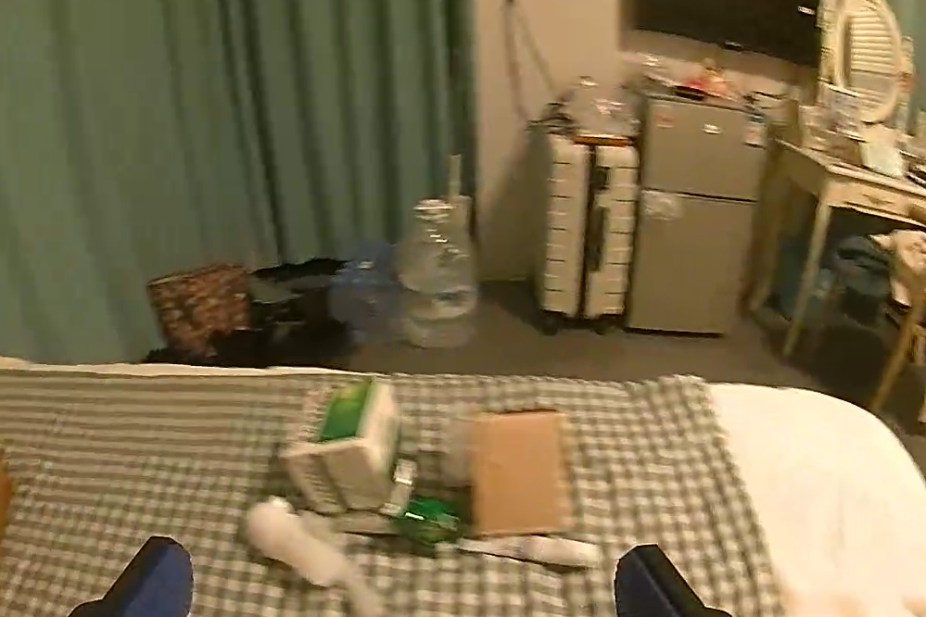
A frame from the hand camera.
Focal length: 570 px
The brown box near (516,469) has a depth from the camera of 45.2 cm.
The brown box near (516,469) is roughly 7.6 cm across.
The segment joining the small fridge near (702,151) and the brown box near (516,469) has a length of 146.5 cm.
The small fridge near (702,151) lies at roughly 142.8 cm from the camera.
